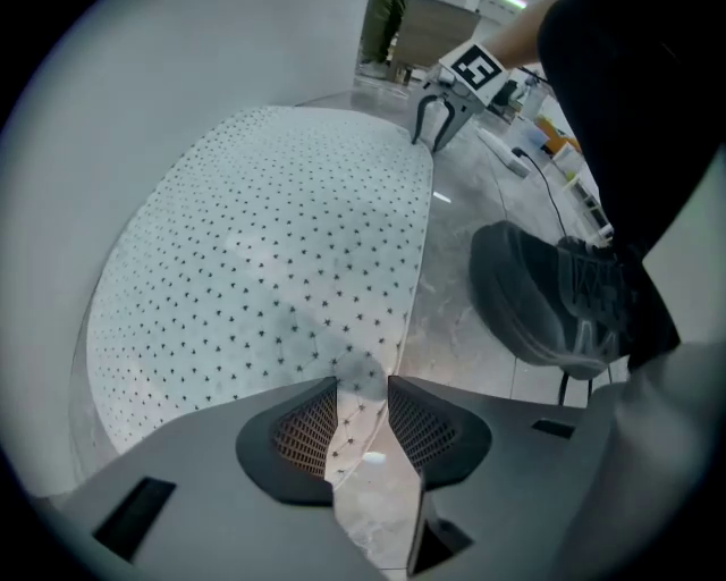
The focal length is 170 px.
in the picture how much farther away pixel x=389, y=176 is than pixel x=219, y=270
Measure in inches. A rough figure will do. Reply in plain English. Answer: The gap is 3 inches.
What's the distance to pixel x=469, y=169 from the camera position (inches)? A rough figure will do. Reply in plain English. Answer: It's 9 inches away.
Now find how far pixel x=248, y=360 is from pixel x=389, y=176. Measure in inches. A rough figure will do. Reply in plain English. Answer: ~10 inches
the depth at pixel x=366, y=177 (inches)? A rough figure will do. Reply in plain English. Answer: It's 7 inches away.
